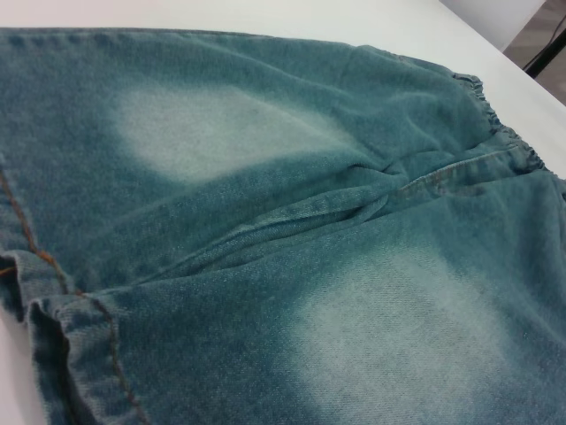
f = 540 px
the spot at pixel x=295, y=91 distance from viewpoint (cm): 38.9
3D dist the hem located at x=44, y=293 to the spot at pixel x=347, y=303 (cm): 14.0
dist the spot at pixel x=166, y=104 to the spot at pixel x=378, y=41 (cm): 33.3
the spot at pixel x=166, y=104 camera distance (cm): 31.9
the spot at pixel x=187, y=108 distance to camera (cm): 32.6
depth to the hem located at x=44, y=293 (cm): 19.8
